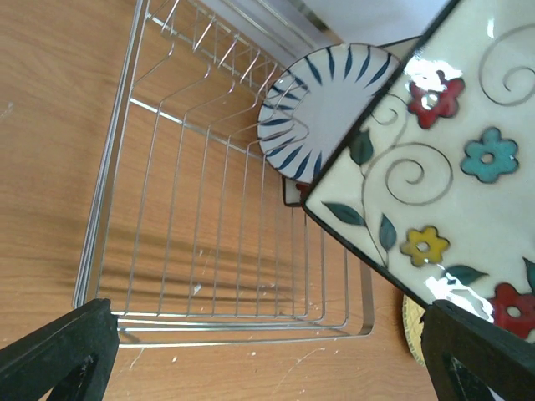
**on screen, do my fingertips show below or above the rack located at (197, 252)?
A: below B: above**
A

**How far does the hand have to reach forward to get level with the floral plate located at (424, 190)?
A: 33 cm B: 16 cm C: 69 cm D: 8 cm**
B

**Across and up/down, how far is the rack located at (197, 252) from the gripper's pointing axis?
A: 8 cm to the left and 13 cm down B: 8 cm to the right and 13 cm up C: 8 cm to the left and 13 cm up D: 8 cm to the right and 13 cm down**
A

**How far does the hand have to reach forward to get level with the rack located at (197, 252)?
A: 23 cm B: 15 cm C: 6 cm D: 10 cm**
A

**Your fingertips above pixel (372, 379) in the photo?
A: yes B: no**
A

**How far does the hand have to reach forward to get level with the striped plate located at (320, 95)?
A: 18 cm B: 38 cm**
B

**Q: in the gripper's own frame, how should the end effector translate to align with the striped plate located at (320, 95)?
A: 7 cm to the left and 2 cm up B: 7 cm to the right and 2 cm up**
B

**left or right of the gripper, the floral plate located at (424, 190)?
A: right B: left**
A

